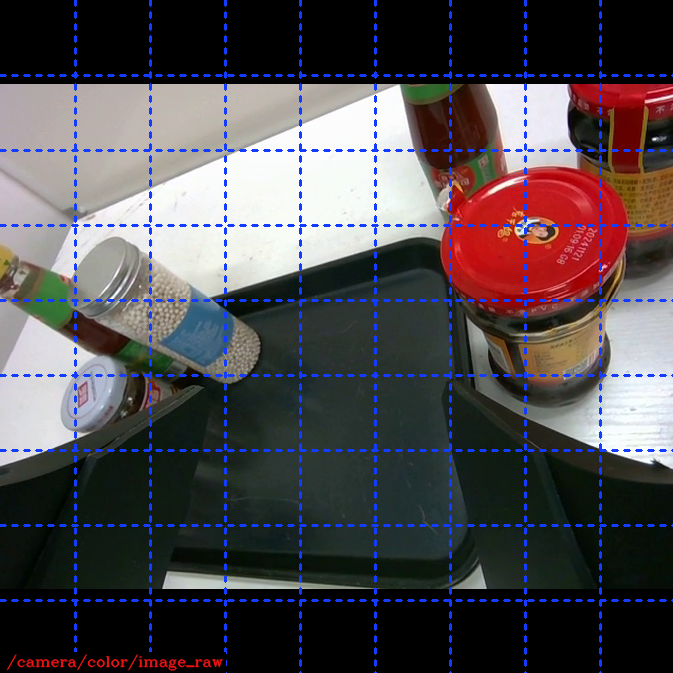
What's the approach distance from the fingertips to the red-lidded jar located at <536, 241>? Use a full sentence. The fingertips would draw level with the red-lidded jar located at <536, 241> after a forward move of 45mm.
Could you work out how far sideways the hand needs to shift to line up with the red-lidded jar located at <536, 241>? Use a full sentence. The left/right gap between the gripper fingers and the red-lidded jar located at <536, 241> measures 79mm right.
